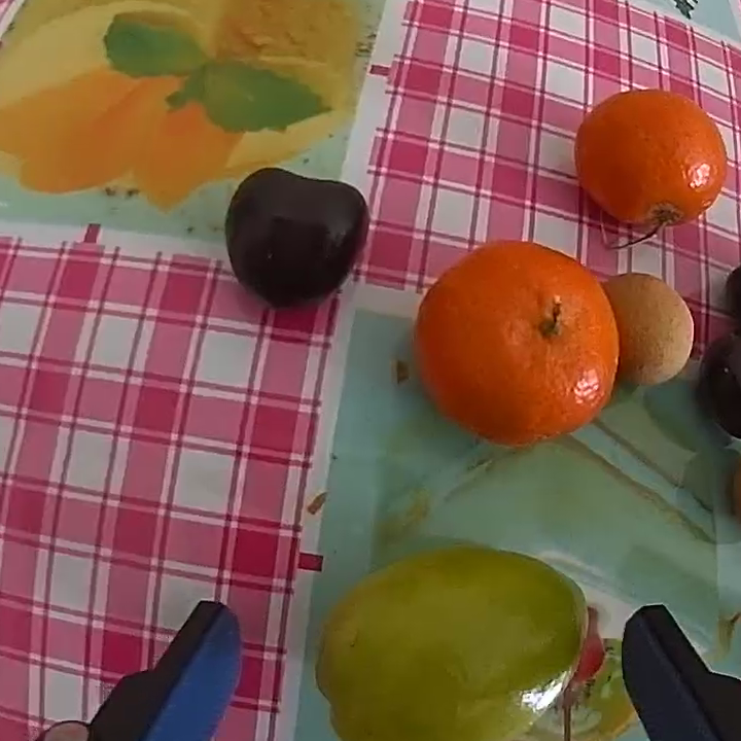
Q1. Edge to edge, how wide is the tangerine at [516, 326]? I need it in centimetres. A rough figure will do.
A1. Around 4 centimetres, I'd say.

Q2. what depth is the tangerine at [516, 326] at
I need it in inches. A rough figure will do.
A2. Around 4 inches.

